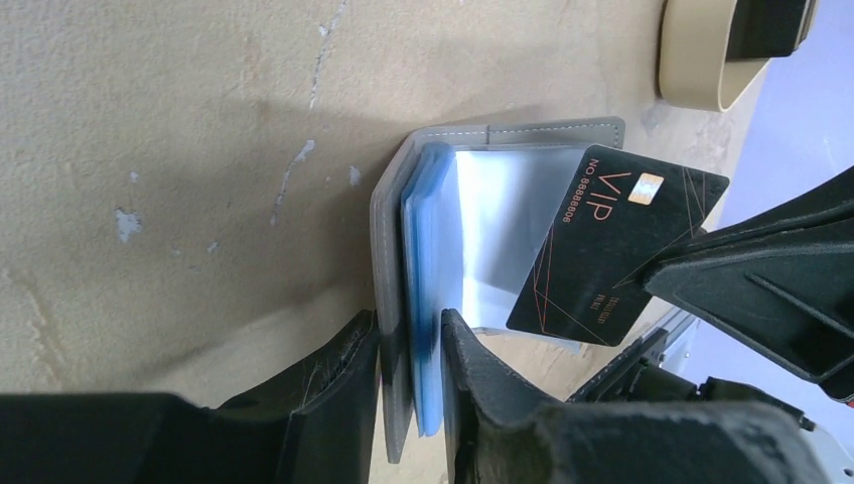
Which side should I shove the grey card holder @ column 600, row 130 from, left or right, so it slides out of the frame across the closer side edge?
Left

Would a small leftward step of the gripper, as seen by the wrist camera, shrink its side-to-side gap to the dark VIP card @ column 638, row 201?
No

